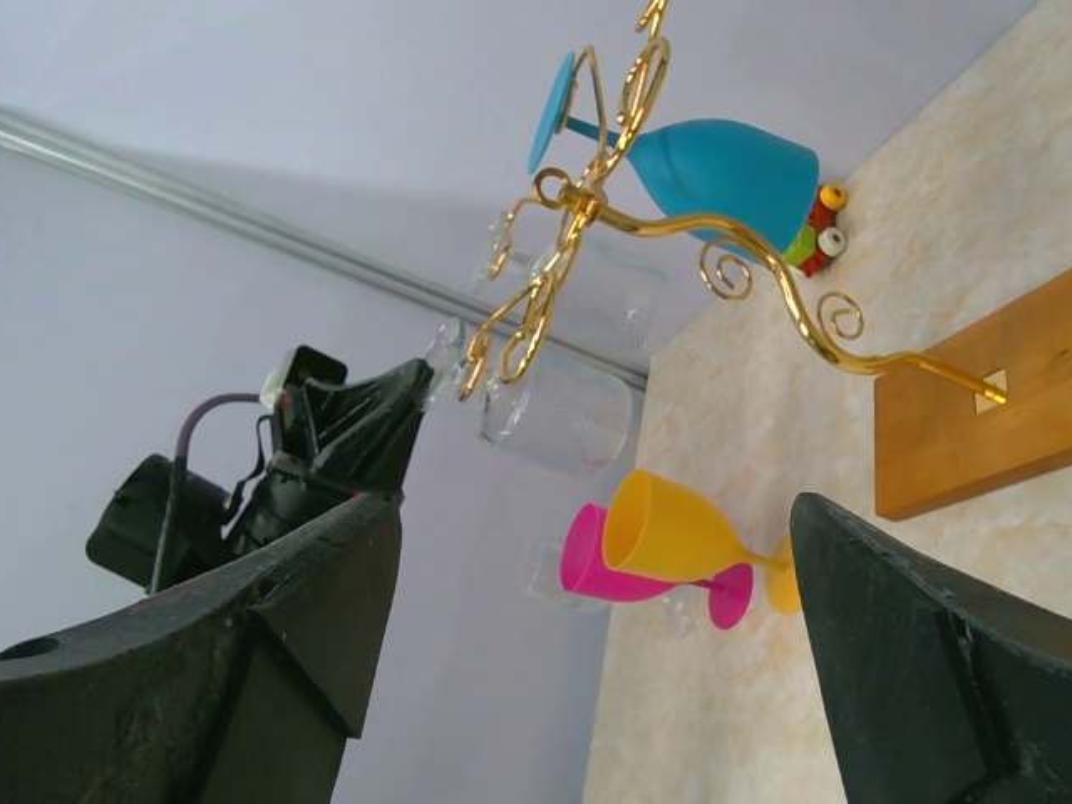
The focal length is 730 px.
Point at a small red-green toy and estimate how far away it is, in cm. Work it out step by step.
Location: (823, 242)
Edges: (802, 272), (847, 191)
Apparent size = sqrt((847 - 802)^2 + (272 - 191)^2) = 93 px
Physical size ≈ 10.2 cm
Distance from the camera = focal length * physical size / apparent size = 730 * 10.2 / 93 = 80.1 cm
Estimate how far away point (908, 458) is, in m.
0.52
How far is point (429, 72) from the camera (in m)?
0.76
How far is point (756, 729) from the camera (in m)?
0.61
